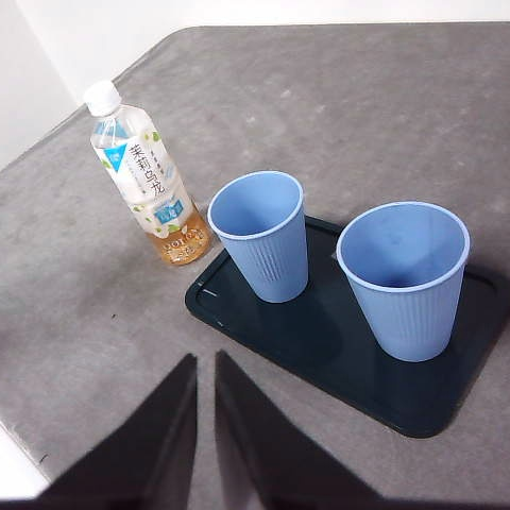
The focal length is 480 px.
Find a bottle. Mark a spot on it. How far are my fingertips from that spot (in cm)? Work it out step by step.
Where the fingertips would meet: pixel (207, 368), depth: about 12.3 cm
Bottle: pixel (128, 143), depth: about 42.1 cm
Forward = object depth - fingertip depth = 42.1 - 12.3 = 29.8 cm
Right of the fingertips: about -6.8 cm
Down from the fingertips: about -12.6 cm
Total distance = sqrt(forward^2 + right^2 + down^2) = sqrt(29.8^2 + (-6.8)^2 + (-12.6)^2) = 33.1 cm
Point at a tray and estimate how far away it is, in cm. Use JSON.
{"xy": [315, 335], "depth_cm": 41.9}
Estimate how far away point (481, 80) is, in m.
0.577
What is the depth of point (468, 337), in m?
0.374
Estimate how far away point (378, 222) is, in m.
0.360
